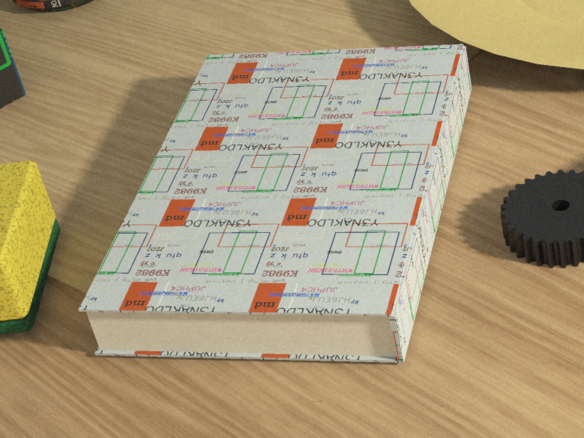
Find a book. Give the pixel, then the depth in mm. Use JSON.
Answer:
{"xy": [288, 209], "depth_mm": 560}

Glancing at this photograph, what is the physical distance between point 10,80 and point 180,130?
0.422 feet

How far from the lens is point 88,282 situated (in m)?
0.587

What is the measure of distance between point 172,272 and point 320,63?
0.474 ft

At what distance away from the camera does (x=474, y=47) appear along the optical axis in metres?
0.671

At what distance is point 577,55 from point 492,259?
12.0cm

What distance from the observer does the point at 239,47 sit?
0.713m

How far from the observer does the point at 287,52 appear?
0.654 m

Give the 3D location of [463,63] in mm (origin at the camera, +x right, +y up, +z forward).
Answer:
(74, 67, 627)

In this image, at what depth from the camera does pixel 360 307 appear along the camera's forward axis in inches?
19.94

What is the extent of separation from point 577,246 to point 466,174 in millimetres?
76

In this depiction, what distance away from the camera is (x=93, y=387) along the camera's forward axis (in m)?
0.538

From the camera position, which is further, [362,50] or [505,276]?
[362,50]

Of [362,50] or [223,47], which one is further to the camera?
[223,47]

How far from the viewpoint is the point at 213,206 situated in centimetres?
57.2

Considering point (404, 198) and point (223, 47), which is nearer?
point (404, 198)

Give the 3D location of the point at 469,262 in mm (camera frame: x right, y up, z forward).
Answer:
(67, -17, 553)

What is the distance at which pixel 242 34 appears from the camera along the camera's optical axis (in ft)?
2.371
